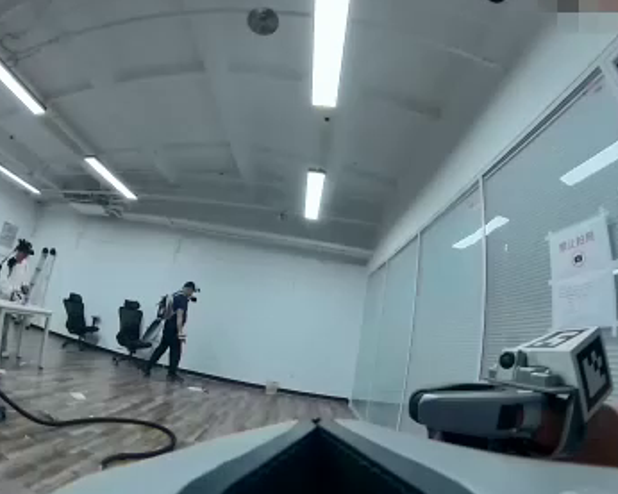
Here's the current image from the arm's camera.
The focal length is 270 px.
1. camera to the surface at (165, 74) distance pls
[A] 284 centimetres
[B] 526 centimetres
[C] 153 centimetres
[A]
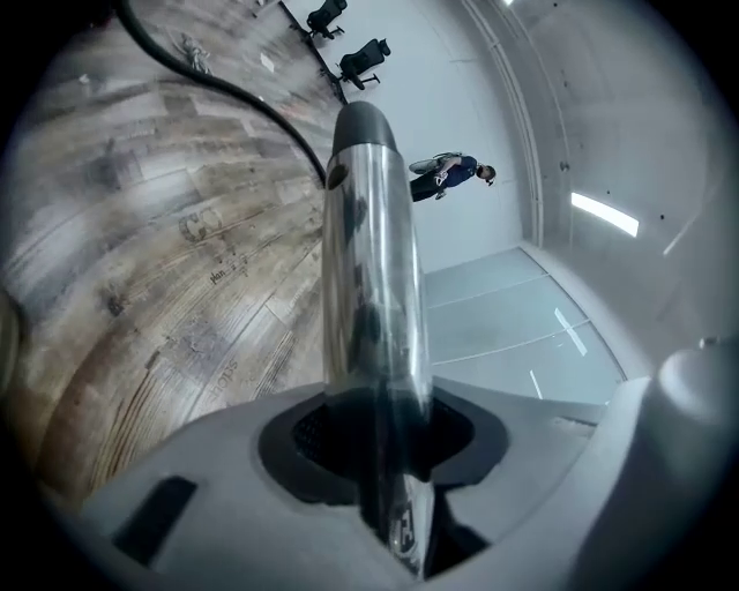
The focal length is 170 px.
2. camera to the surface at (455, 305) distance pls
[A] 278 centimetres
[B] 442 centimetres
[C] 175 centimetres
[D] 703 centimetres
[A]
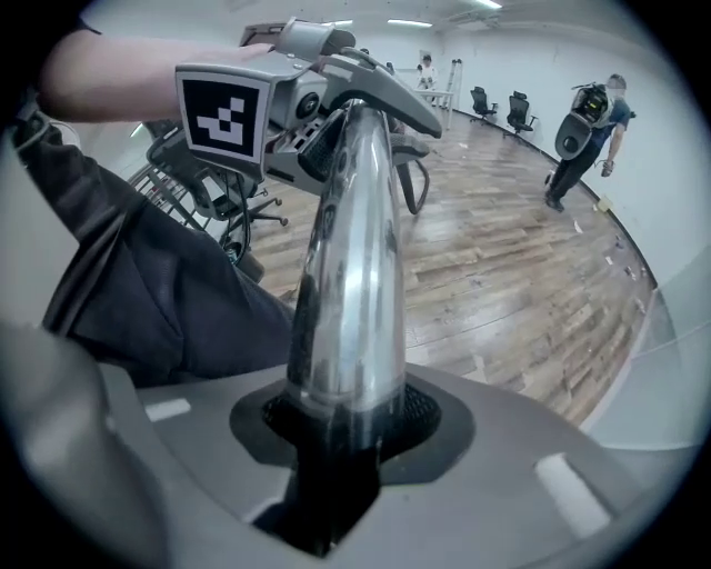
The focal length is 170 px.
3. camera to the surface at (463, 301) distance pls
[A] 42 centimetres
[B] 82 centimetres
[B]
